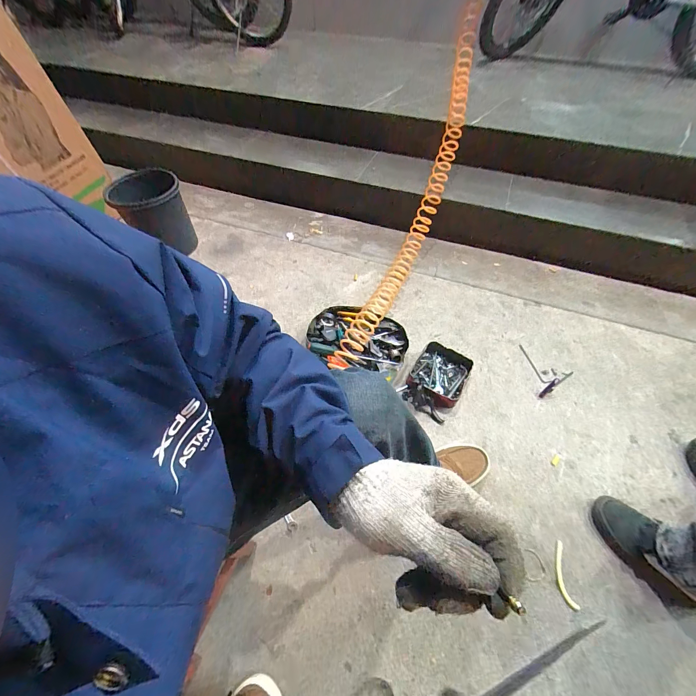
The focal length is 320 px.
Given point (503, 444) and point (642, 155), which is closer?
point (503, 444)

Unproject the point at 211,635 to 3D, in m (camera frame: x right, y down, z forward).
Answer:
(-0.278, 0.585, 0.644)

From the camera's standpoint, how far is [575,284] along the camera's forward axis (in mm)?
1098

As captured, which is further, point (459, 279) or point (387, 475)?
point (459, 279)

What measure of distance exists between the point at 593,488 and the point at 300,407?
0.844 metres

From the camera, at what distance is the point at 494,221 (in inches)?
46.18

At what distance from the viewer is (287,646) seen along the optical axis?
0.642 meters

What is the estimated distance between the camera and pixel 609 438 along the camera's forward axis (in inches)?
32.30

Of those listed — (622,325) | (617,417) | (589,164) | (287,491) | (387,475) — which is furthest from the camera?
(589,164)

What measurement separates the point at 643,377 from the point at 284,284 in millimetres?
1183

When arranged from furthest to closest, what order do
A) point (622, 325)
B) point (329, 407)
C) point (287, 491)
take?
1. point (622, 325)
2. point (287, 491)
3. point (329, 407)

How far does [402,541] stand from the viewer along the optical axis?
0.210 meters

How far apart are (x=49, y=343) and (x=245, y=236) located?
130.2 centimetres

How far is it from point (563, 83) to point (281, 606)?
5.890 feet

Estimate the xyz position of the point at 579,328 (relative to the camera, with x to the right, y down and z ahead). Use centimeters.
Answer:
(72.7, -6.0, 99.6)

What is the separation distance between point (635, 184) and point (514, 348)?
75.6 centimetres

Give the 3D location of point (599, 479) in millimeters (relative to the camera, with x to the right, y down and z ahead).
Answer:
(619, 324, 780)

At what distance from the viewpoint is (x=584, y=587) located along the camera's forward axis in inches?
26.52

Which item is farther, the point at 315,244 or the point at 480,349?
the point at 315,244

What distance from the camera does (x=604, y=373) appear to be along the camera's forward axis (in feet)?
3.002

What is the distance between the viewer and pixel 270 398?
0.317 m

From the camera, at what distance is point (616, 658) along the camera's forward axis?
0.609 metres

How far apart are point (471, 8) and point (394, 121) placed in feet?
1.568
